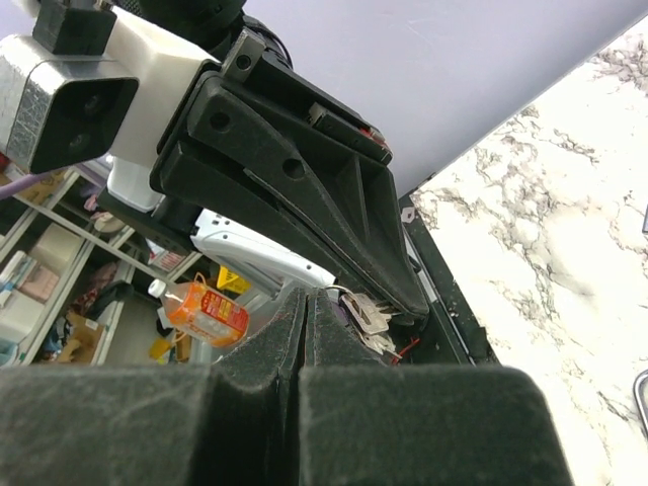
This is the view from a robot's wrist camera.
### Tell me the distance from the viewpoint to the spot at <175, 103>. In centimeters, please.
Around 16.0cm

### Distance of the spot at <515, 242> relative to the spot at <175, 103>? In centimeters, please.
Around 46.5cm

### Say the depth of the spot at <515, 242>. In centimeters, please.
Around 50.8cm

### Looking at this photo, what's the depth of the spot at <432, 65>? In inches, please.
Around 24.4in

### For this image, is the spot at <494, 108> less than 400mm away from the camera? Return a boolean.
False

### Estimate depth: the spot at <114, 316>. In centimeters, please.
Around 222.9cm

